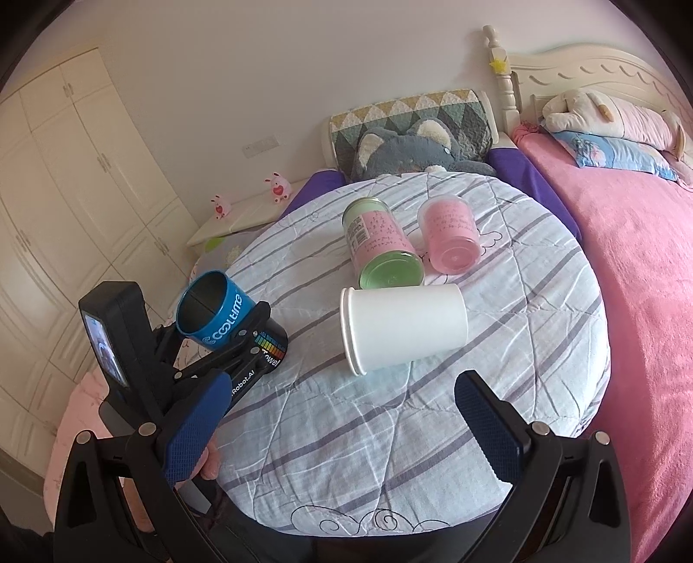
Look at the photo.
is point x=294, y=193 closer than 0.76 m to the camera
True or false?
False.
what is distance of point x=287, y=366 to the camera
(Unit: meters)
0.264
Depth order question: does point x=160, y=301 come after point x=374, y=445 going away from the camera? True or false?
True.
How far away does point x=127, y=353 sit from the point where this was shot? (Unit: meters)
0.106
